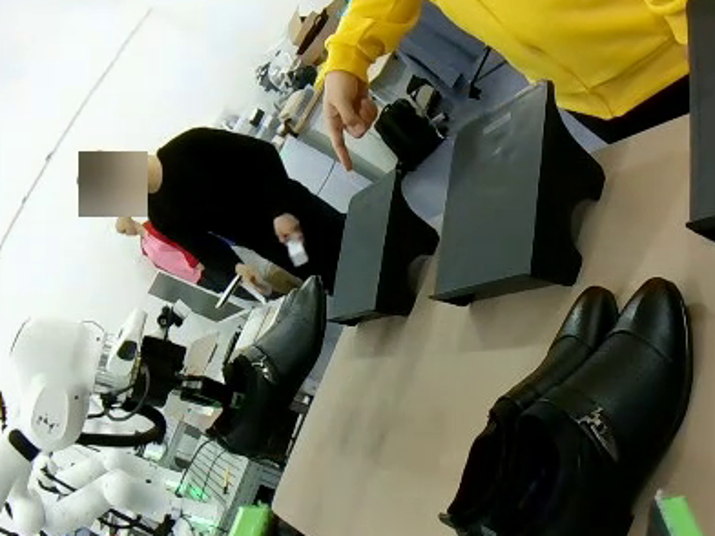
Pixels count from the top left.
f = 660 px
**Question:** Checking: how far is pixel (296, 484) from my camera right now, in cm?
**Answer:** Approx. 114.5 cm

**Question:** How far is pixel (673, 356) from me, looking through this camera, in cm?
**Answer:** Approx. 47.5 cm

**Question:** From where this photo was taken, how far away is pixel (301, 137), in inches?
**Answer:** Approx. 203.7 in

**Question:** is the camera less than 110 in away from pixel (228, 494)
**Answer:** Yes

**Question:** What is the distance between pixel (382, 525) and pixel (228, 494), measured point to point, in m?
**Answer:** Approx. 1.428 m

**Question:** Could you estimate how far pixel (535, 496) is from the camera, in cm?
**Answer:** Approx. 44.9 cm

